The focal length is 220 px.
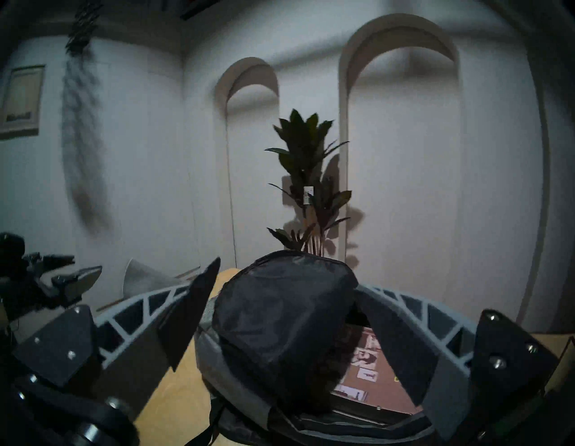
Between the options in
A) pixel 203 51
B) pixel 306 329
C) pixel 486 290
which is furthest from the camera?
pixel 203 51

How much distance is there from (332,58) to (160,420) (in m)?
1.934

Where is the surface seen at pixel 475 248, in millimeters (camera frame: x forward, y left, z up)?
(1173, -1165, -156)

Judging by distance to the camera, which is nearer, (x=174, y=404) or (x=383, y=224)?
(x=174, y=404)

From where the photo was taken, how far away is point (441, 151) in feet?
4.384

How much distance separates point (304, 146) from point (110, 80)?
181.2 centimetres

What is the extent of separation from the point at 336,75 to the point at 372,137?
507 millimetres

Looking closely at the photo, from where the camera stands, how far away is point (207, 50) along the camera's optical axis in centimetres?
194.8

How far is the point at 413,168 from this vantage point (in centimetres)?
145.4

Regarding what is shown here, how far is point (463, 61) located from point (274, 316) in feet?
5.540

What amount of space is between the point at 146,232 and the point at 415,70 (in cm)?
263.8

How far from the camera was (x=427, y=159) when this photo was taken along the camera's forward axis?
4.583 feet

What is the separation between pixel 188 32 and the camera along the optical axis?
2014mm

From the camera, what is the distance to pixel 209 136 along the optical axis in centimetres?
214.6

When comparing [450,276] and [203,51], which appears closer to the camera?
[450,276]

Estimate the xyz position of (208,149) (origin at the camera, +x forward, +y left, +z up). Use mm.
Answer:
(2190, 778, 750)

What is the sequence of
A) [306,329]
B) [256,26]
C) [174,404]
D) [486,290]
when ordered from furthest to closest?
1. [256,26]
2. [486,290]
3. [174,404]
4. [306,329]

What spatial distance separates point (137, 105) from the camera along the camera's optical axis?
5.934 ft

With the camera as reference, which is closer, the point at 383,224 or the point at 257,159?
the point at 383,224

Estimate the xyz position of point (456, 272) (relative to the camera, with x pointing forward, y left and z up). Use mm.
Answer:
(1254, -1097, -317)

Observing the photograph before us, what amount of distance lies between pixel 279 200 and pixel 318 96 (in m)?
0.945

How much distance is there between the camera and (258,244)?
2.337 meters

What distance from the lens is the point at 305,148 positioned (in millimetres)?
1389
